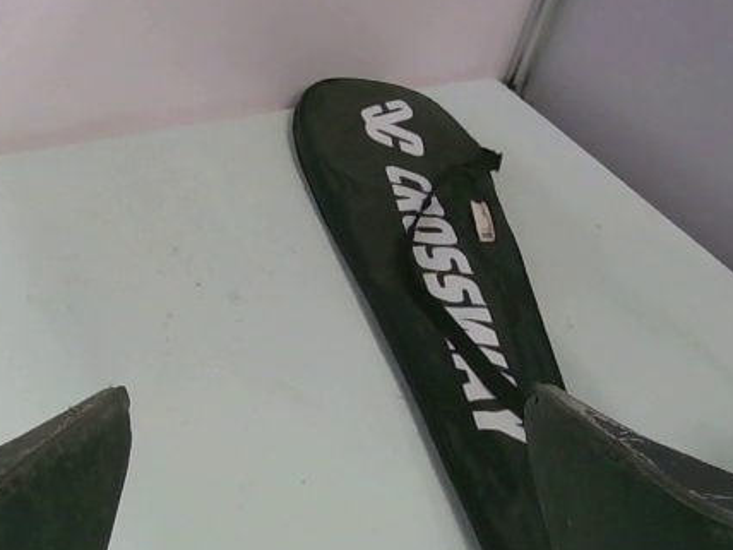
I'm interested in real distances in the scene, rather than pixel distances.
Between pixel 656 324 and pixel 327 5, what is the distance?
0.506m

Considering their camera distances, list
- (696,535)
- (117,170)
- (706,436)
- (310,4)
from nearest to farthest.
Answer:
(696,535) < (706,436) < (117,170) < (310,4)

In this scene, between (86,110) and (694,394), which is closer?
(694,394)

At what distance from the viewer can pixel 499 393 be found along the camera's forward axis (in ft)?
1.823

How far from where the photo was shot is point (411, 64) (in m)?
0.918

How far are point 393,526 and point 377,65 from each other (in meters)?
0.610

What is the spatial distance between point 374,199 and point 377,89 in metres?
0.224

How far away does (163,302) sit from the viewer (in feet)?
1.932

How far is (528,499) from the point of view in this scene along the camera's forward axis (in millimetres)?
486

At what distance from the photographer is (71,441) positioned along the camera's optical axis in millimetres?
113

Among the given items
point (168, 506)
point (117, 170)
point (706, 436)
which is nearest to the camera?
point (168, 506)

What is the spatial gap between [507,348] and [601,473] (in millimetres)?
496

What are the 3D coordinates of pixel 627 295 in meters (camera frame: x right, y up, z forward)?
(0.280, -0.023, 0.729)

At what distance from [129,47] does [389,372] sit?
0.430 meters

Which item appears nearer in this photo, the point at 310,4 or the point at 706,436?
the point at 706,436

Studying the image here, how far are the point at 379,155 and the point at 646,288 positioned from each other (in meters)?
0.333

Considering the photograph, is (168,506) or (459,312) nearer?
(168,506)

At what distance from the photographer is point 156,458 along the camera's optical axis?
1.571 feet

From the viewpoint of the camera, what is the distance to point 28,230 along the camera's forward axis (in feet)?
2.022

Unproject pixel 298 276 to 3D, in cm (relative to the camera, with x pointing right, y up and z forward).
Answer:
(-6.6, -0.2, 64.6)

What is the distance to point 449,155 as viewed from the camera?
2.709 ft

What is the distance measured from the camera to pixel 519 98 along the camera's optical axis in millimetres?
1044

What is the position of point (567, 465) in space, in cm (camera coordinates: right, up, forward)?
(3.8, -3.6, 12.5)
